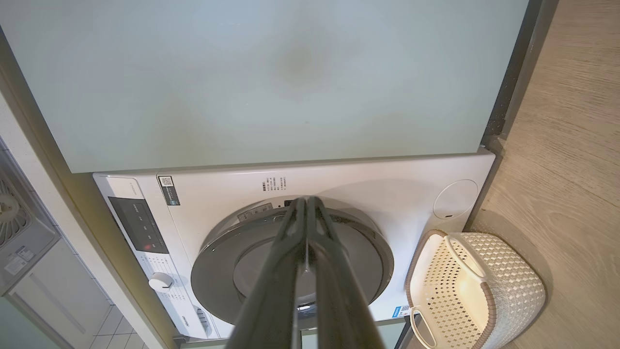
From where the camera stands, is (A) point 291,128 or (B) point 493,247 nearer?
(A) point 291,128

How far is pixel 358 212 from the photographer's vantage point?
1.694ft

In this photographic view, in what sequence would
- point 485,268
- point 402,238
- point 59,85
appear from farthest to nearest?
point 402,238, point 485,268, point 59,85

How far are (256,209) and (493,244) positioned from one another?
0.496 meters

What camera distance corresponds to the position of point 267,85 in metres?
0.371

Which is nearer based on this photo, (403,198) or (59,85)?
(59,85)

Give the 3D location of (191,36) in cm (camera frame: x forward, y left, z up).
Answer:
(32.7, 16.2, 19.1)

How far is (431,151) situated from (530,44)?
25.6cm

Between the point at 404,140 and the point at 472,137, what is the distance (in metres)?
0.145

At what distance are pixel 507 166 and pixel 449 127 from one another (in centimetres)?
18.4

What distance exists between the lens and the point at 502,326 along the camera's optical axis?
1.276 feet

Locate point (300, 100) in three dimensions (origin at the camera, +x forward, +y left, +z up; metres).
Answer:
(0.387, 0.011, 0.119)

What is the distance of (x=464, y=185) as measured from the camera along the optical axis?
0.522 metres

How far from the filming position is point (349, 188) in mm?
483

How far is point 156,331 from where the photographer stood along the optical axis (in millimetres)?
628

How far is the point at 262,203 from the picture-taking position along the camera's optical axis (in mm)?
479

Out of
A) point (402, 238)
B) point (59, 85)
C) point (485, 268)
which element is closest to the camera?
point (59, 85)

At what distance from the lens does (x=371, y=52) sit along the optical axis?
367mm

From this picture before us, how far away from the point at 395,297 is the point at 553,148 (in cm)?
55.1

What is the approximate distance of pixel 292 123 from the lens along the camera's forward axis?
1.328ft

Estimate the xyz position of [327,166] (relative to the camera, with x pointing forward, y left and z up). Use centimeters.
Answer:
(45.1, -3.7, 1.1)

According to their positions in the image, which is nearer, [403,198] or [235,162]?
[235,162]

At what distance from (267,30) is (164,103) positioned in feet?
0.631
